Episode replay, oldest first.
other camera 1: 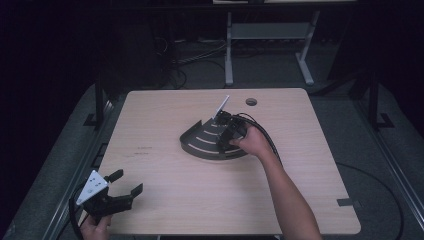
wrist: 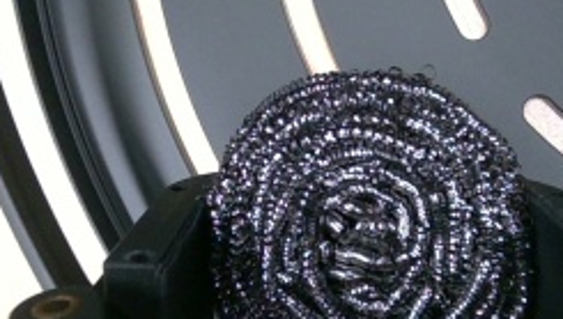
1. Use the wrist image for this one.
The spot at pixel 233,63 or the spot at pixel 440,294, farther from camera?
The spot at pixel 233,63
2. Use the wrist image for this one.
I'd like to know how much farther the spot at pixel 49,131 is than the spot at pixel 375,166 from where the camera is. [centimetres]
7.4 cm
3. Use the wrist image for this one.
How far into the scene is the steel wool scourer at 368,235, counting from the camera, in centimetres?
7.0 cm
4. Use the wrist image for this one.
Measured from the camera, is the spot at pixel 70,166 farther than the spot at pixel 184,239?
Yes
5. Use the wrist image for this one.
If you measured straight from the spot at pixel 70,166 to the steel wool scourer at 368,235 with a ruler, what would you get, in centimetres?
10.2 cm
